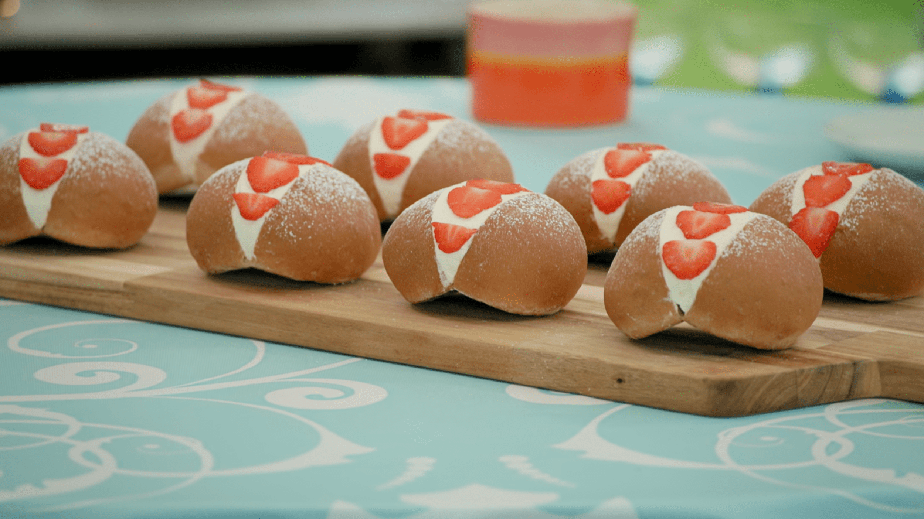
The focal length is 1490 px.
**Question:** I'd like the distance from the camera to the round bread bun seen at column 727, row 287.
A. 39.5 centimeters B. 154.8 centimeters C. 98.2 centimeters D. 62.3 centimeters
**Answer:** D

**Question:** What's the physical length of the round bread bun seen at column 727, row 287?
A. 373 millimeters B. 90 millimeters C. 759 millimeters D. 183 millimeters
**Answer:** B

